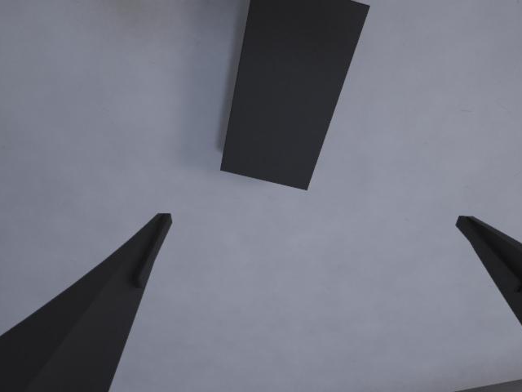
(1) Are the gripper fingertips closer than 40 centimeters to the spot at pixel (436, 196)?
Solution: yes
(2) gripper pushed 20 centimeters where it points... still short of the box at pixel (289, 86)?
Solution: no
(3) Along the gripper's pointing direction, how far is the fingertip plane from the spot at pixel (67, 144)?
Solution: about 17.9 centimeters
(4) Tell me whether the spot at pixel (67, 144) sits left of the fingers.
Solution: yes
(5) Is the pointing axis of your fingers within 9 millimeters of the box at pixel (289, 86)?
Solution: no
